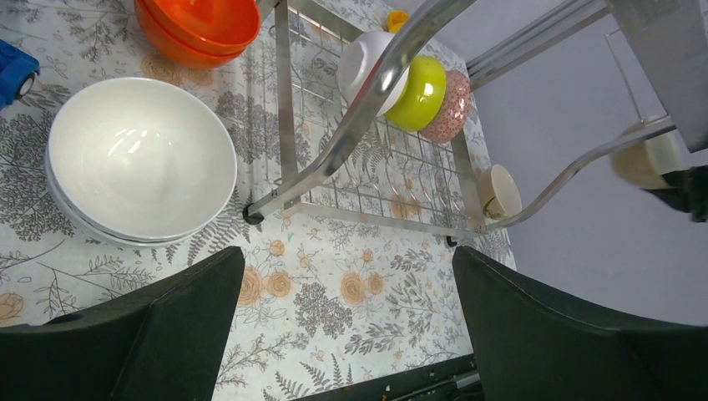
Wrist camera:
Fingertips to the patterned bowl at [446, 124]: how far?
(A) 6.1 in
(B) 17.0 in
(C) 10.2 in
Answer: B
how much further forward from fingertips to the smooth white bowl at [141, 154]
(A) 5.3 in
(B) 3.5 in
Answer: A
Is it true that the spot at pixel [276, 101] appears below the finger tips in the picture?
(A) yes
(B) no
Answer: B
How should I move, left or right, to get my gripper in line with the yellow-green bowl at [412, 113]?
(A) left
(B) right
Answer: B
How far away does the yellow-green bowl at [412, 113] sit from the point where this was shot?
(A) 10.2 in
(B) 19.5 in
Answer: B
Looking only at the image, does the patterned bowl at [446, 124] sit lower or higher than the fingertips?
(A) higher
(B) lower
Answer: A
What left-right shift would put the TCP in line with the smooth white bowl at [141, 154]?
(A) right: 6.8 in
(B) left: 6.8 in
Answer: B
